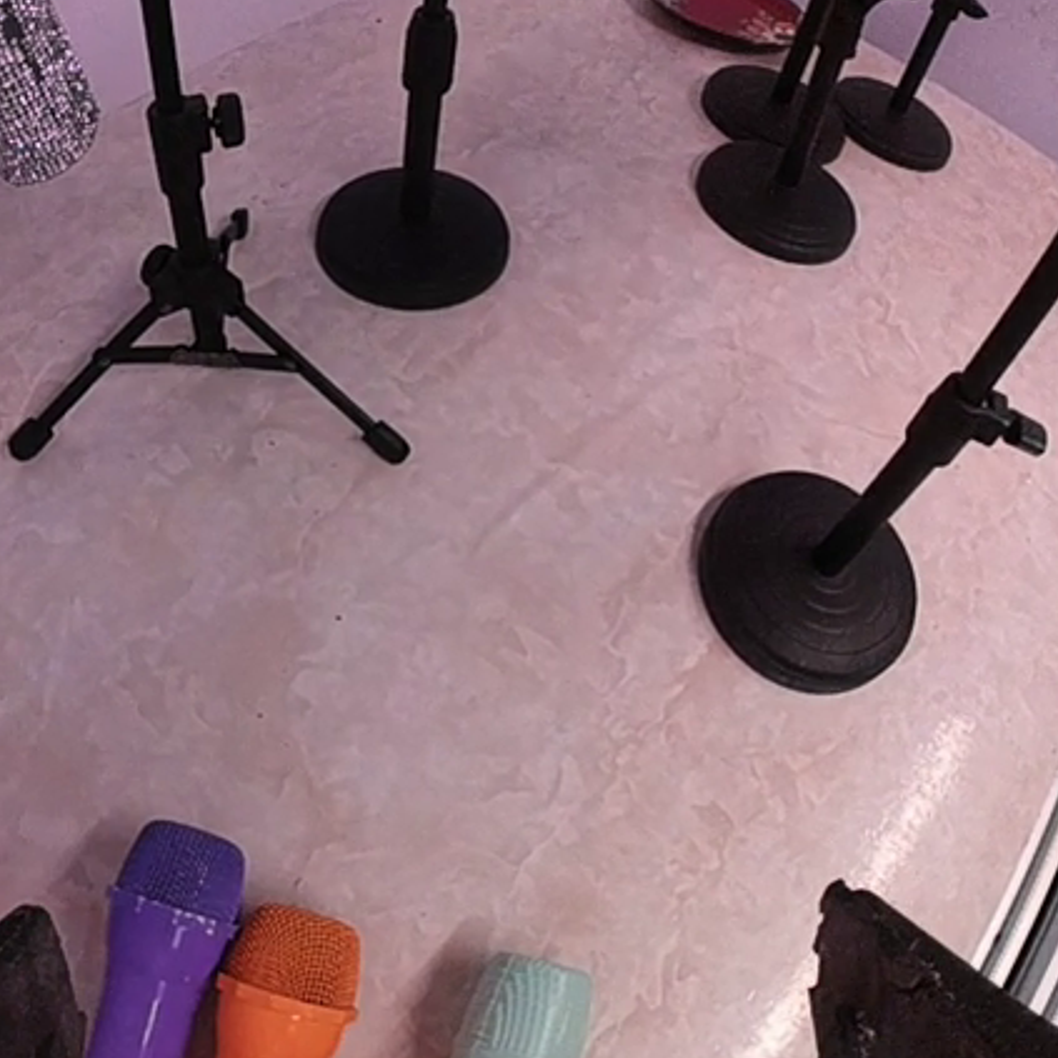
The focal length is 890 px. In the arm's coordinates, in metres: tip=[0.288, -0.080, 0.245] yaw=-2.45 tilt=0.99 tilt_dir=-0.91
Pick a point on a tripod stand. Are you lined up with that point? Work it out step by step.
Tripod stand: pixel (188, 276)
Where the gripper would land, going straight down: (412, 986)
Gap right in the picture ≈ -0.098 m
Gap up in the picture ≈ 0.277 m
Picture right, in the arm's axes = (cos(yaw), sin(yaw)) = (cos(-2.45), sin(-2.45)) = (-0.770, -0.638)
Picture up, in the arm's axes = (-sin(yaw), cos(yaw)) = (0.638, -0.770)
Move = gap right × picture right + gap up × picture up = -0.098 × (-0.770, -0.638) + 0.277 × (0.638, -0.770) = (0.252, -0.151) m
Goal = tip + move = (0.288, -0.080) + (0.252, -0.151) = (0.540, -0.231) m
Distance to move = √(0.252² + (-0.151)²) = 0.294 m
Lined up (within 0.02 m)? 0.294 ≥ 0.02, so no
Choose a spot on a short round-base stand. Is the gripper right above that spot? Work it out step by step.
Short round-base stand: pixel (816, 631)
Where the gripper would land, going straight down: (412, 986)
Gap right in the picture ≈ 0.181 m
Gap up in the picture ≈ 0.141 m
Picture right, in the arm's axes = (cos(yaw), sin(yaw)) = (cos(-2.45), sin(-2.45)) = (-0.770, -0.638)
Picture up, in the arm's axes = (-sin(yaw), cos(yaw)) = (0.638, -0.770)
Move = gap right × picture right + gap up × picture up = 0.181 × (-0.770, -0.638) + 0.141 × (0.638, -0.770) = (-0.049, -0.224) m
Goal = tip + move = (0.288, -0.080) + (-0.049, -0.224) = (0.239, -0.304) m
Distance to move = √((-0.049)² + (-0.224)²) = 0.229 m
Lined up (within 0.02 m)? 0.229 ≥ 0.02, so no
